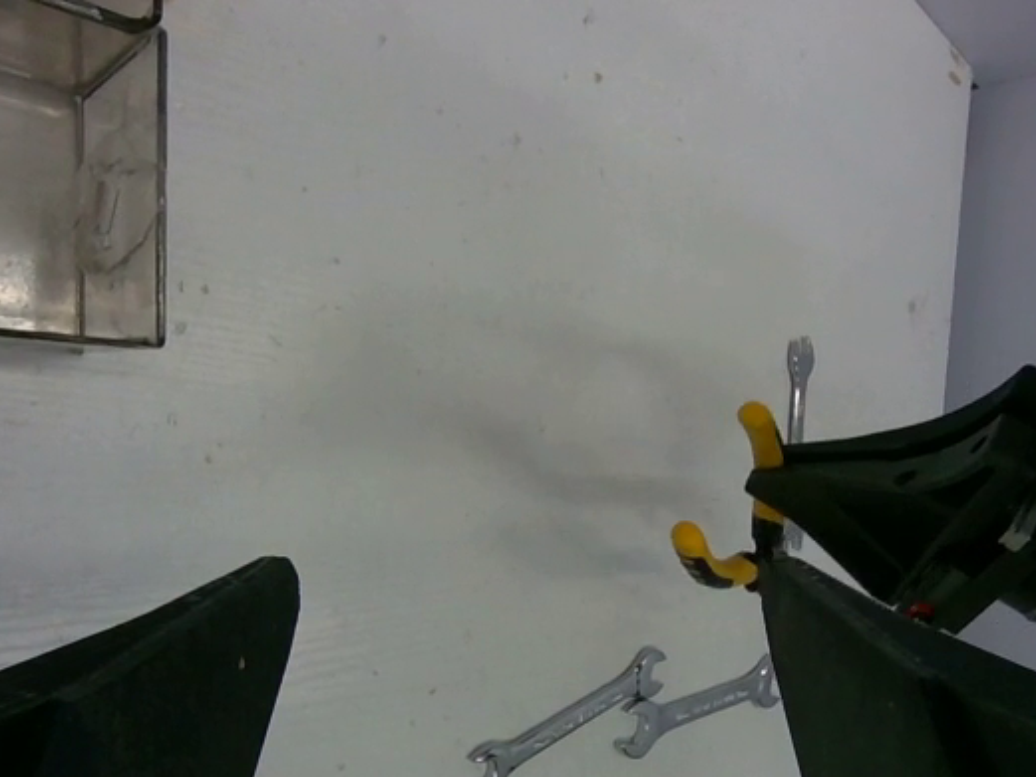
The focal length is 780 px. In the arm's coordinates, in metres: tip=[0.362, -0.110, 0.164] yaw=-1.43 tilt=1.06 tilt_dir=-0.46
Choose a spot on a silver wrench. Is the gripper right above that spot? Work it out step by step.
Silver wrench: pixel (635, 684)
Spot straight below the gripper: (193, 508)
Error right in the image ≈ 0.244 m
Error up in the image ≈ -0.123 m
Image right, in the arm's axes = (cos(yaw), sin(yaw)) = (cos(-1.43), sin(-1.43)) = (0.140, -0.990)
Image up, in the arm's axes = (-sin(yaw), cos(yaw)) = (0.990, 0.140)
Move = error right * image right + error up * image up = 0.244 * (0.140, -0.990) + (-0.123) * (0.990, 0.140) = (-0.088, -0.259) m
Goal = tip + move = (0.362, -0.110) + (-0.088, -0.259) = (0.274, -0.369) m
Distance to move = sqrt((-0.088)^2 + (-0.259)^2) = 0.274 m
Lined up (within 0.02 m)? 0.274 >= 0.02, so no
